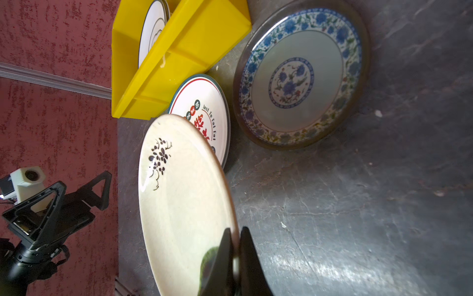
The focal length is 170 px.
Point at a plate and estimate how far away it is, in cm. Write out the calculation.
Location: (299, 80)
Edge pixels: (236, 73), (366, 75)
Span in pixels = sqrt((366 - 236)^2 + (75 - 73)^2) = 130 px
Actual span: about 14.8 cm
Depth = focal length * actual span / span in pixels = 170 * 14.8 / 130 = 19.4 cm
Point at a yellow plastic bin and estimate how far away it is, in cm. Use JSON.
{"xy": [206, 27], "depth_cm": 21.5}
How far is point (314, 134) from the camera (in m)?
0.16
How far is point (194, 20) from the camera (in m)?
0.20
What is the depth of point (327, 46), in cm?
16.7
